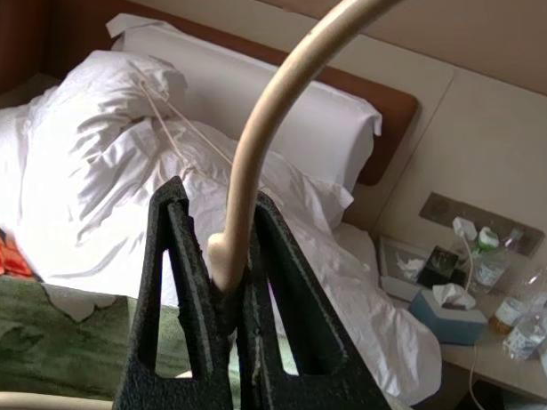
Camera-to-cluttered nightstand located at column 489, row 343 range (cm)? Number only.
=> 171
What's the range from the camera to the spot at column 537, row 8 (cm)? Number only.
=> 157
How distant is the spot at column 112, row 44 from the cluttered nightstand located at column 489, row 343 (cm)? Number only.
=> 135
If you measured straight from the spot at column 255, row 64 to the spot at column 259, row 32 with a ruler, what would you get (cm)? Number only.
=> 9
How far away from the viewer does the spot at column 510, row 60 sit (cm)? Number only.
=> 164
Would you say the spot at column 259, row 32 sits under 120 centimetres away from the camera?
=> No.
